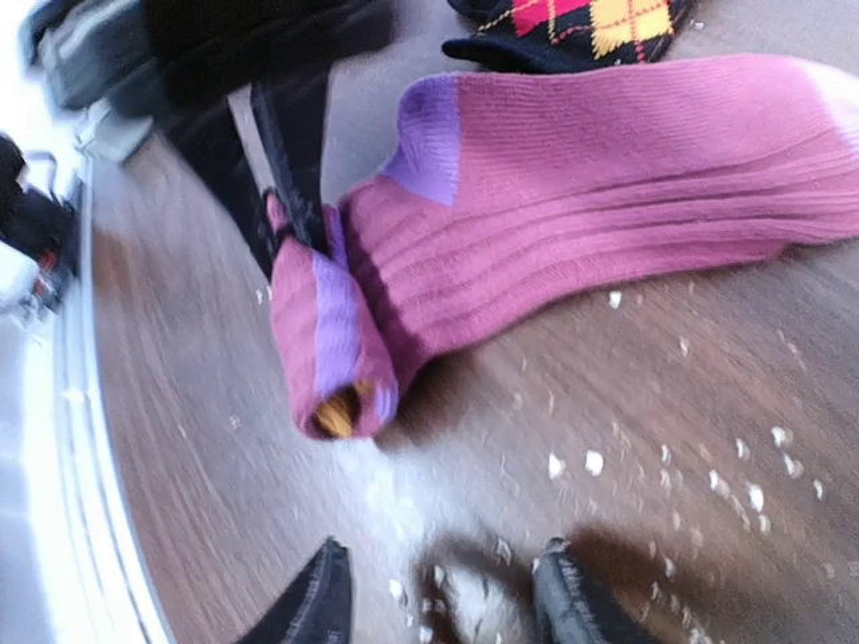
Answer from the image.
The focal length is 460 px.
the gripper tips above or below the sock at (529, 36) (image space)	below
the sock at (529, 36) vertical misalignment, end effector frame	up by 13 cm
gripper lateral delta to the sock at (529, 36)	right by 4 cm
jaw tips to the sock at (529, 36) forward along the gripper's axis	13 cm
